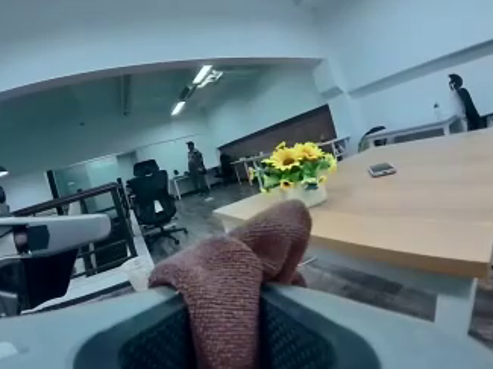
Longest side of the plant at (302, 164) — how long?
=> I'd guess 20.6 centimetres.
